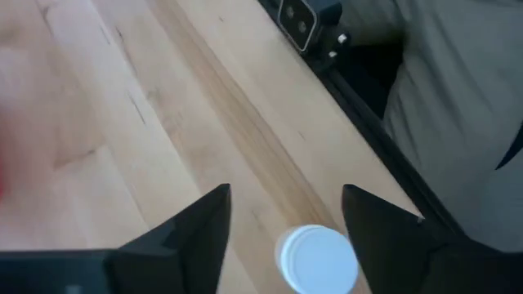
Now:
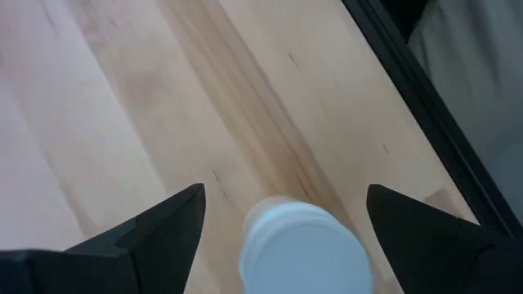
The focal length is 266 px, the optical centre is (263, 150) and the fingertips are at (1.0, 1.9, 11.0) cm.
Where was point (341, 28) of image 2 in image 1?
[329, 109]
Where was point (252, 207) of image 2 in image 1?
[280, 235]
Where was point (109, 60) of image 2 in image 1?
[179, 139]
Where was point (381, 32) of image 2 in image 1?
[357, 111]
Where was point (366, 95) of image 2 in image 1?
[353, 156]
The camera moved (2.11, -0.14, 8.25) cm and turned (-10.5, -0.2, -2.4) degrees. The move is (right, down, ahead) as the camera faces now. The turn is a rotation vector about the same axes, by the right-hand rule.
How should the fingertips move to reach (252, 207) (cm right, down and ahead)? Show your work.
Same point in image 1: (280, 235)
Lens distortion: small
Corrected for the turn = (280, 235) rotated by (10.5, 0.2, 2.4) degrees = (278, 184)
Disparity in x = 278 - 252 = 26 px
Pixels from centre = 278 - 263 = 15 px
Depth = (focal length · move right - pixels from centre · move ahead) / disparity = (266 · 2.11 - 15 · 8.25) / 26 = (561.26 - 123.75) / 26 = 437.51 / 26 = 16.8 cm
Right of the camera = (x - centre x) · depth / focal length = (252 - 263) · 16.8 / 266 = -0.7 cm
Down from the camera = (y - centre y) · depth / focal length = (207 - 150) · 16.8 / 266 = 3.6 cm
Offset = (right, down, depth) - fingertips = (-0.7, 3.6, 16.8) - (1.0, 1.9, 11.0) = (-1.7, 1.7, 5.8) cm
Between the fingers? no
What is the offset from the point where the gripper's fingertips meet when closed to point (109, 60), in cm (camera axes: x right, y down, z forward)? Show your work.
Same point in image 1: (179, 139)
Lens distortion: small
Corrected for the turn = (179, 139) rotated by (10.5, 0.2, 2.4) degrees = (179, 86)
Disparity in x = 179 - 109 = 70 px
Pixels from centre = 179 - 263 = -84 px
Depth = (focal length · move right - pixels from centre · move ahead) / disparity = (266 · 2.11 - (-84) · 8.25) / 70 = (561.26 - (-693)) / 70 = 1254.26 / 70 = 17.9 cm
Right of the camera ≈ -10.5 cm
Down from the camera ≈ -6.2 cm
Offset = (right, down, depth) - fingertips = (-10.5, -6.2, 17.9) - (1.0, 1.9, 11.0) = (-11.5, -8.1, 6.9) cm
Between the fingers? no
